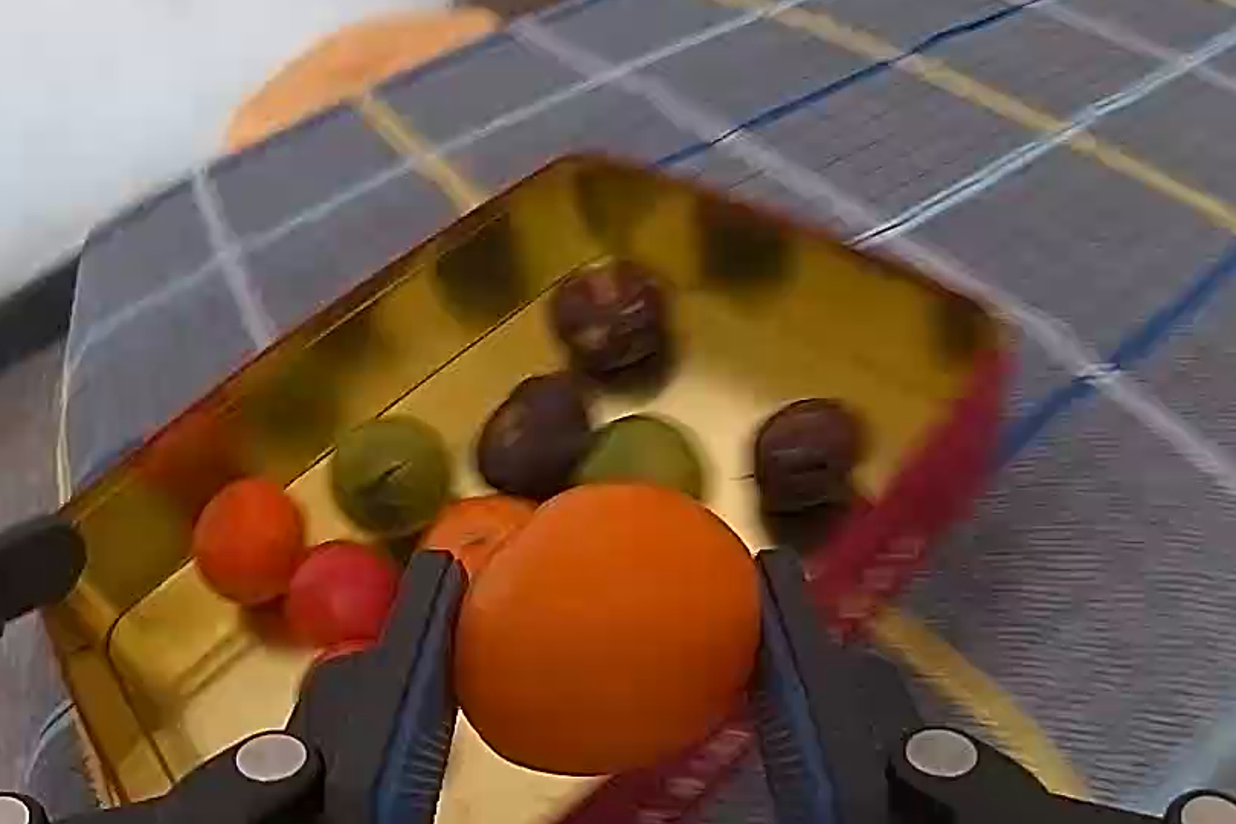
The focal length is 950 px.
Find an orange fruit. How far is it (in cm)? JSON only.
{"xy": [611, 624], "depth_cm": 9.7}
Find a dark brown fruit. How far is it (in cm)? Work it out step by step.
Pixel: (806, 453)
Opposite edges: (752, 462), (864, 448)
Span in the image = √((864 − 752)² + (462 − 448)²) = 113 px
Physical span ≈ 2.9 cm
Depth = focal length × physical span / span in the image = 950 × 2.9 / 113 = 24.4 cm
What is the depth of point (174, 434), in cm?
26.3
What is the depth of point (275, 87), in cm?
103.5
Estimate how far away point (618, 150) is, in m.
0.419
